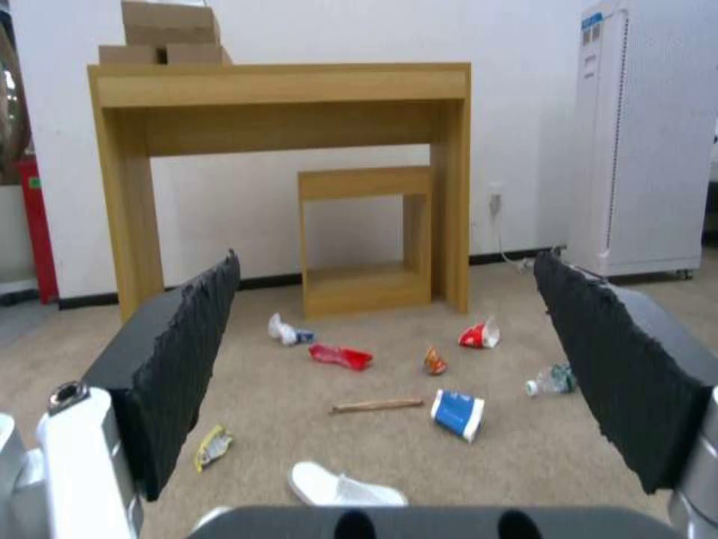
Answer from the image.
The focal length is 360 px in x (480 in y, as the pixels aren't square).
Which is closer to where the photo was taken from, the surface at (x=523, y=258) or the surface at (x=275, y=180)?
Answer: surface at (x=275, y=180)
Which is closer to where the photo was taken from, the surface at (x=7, y=205) or the surface at (x=78, y=338)?
Answer: surface at (x=78, y=338)
Which is closer to where the photo was taken from, the surface at (x=378, y=170) or the surface at (x=200, y=189)?
Answer: surface at (x=378, y=170)
Could you work out the distance between the surface at (x=7, y=205) and the surface at (x=603, y=66)? Answer in cm.
Answer: 303
Camera-to-surface at (x=603, y=66) range? Answer in cm.
Answer: 167
Calculate the distance from the surface at (x=200, y=189) to the surface at (x=78, y=338). Answer in cm.
Answer: 75
Calculate the distance from the surface at (x=523, y=258) to the surface at (x=275, y=180). Answer in cm.
Answer: 157
